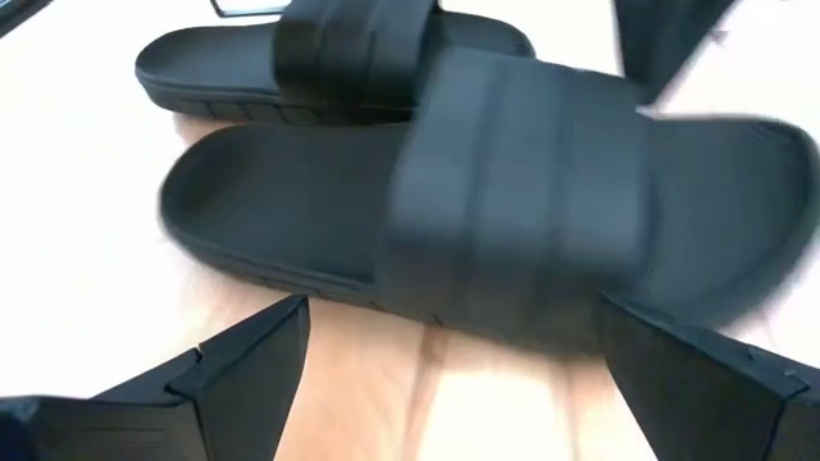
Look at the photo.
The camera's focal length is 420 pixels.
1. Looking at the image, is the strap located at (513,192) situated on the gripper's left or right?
right
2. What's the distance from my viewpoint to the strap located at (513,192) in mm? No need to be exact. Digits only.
124
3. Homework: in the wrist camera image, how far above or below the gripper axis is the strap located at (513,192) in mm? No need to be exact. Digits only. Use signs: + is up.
+25
